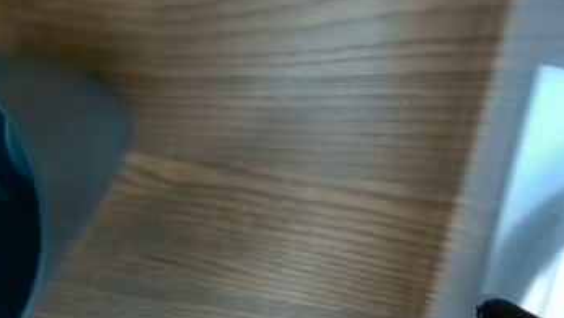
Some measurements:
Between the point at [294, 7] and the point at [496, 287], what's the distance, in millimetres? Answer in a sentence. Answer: It's about 184 millimetres.
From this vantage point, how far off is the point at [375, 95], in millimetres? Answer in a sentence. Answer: The depth is 281 millimetres.
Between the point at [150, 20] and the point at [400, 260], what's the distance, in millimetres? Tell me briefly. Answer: Best guess: 183 millimetres.
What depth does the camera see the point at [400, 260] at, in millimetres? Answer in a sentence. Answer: The camera is 297 millimetres from the point at [400, 260].
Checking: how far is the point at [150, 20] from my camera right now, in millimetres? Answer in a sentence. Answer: I'd say 264 millimetres.
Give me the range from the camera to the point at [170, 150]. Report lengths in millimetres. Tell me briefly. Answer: Maybe 276 millimetres.
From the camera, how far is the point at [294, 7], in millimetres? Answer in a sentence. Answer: It's 270 millimetres away.
